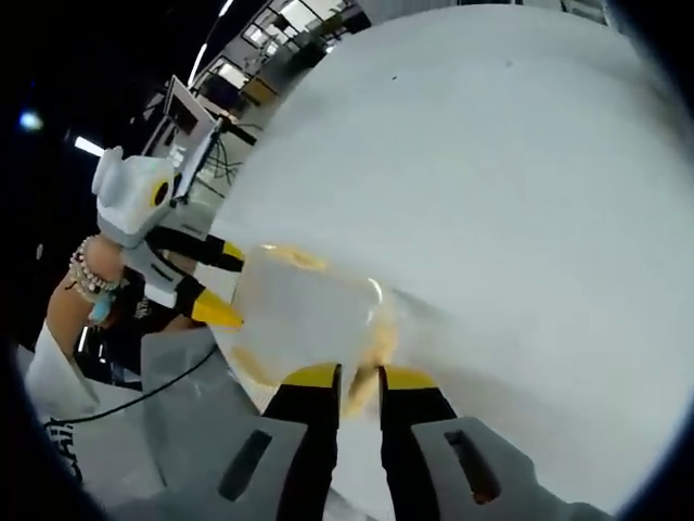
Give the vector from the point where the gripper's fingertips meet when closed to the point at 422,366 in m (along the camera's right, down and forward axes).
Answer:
(0.042, 0.027, 0.040)

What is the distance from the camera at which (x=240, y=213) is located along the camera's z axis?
0.468m

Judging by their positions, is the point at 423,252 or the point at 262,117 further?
the point at 262,117

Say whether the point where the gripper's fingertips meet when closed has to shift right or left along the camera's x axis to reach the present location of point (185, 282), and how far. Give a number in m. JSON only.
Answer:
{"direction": "left", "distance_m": 0.161}

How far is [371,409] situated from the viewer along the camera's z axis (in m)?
0.178

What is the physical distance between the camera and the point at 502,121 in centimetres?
18.0

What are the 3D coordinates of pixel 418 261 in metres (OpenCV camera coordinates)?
(0.054, -0.003, 0.199)

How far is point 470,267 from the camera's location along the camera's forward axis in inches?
6.70

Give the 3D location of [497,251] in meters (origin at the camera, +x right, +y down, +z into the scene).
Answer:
(0.113, -0.011, 0.160)

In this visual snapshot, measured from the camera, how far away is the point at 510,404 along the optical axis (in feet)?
0.386

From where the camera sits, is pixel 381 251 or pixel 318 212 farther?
pixel 318 212

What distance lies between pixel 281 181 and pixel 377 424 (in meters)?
0.405

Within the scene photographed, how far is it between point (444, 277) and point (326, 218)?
165mm

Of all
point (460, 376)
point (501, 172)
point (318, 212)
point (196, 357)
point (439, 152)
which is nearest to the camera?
point (460, 376)

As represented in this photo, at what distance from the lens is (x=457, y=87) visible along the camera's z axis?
228mm

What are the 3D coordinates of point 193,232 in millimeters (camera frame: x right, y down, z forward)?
(-172, -33, 197)

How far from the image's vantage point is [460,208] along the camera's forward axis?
0.189 metres

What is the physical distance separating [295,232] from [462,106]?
285mm

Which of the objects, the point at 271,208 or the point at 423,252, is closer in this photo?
the point at 423,252

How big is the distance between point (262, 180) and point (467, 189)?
421mm

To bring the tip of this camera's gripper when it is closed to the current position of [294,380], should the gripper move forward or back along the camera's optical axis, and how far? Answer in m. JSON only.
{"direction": "back", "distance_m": 0.041}

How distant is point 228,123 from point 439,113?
734 mm

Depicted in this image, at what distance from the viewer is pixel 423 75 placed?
27.4 cm

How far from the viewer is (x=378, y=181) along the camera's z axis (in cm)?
25.4

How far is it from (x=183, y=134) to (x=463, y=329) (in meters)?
1.061

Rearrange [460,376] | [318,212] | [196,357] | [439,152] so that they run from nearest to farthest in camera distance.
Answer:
[460,376]
[439,152]
[318,212]
[196,357]

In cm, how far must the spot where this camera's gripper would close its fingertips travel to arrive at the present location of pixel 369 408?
9.2
